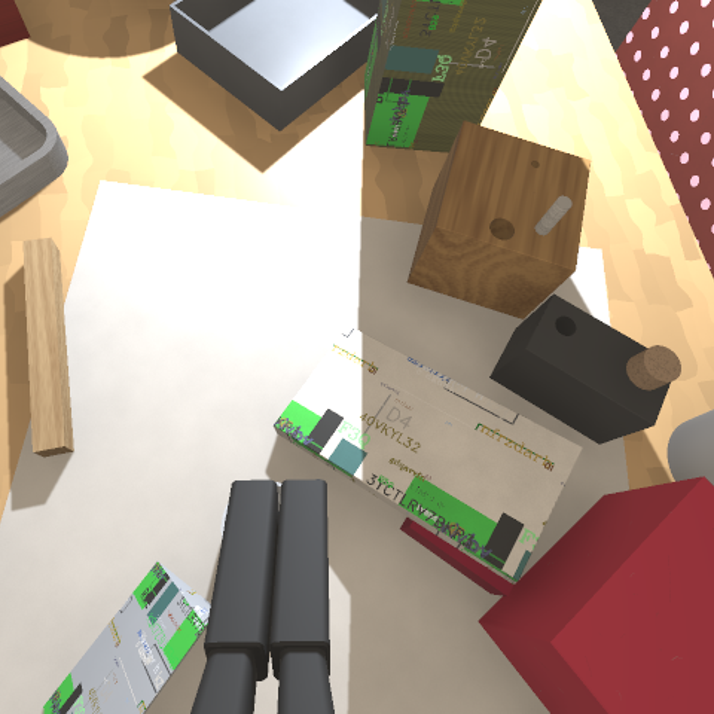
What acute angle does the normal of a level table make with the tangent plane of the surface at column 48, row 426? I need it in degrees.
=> 90
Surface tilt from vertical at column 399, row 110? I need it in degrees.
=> 0
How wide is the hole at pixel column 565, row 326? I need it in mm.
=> 14
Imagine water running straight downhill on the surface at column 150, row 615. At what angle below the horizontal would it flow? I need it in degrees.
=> 59
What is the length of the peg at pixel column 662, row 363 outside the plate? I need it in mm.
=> 17
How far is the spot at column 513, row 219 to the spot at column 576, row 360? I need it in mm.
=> 99
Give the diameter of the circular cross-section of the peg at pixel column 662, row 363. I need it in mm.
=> 23
